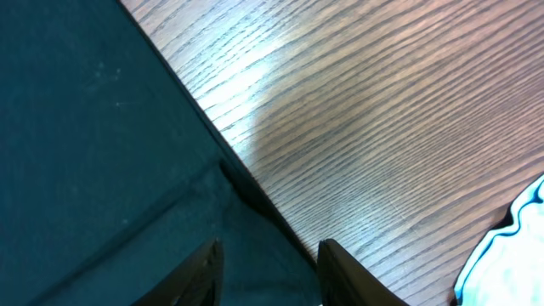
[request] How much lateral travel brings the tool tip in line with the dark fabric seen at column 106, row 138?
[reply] left: 4.7 inches
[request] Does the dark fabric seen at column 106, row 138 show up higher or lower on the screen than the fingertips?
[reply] higher
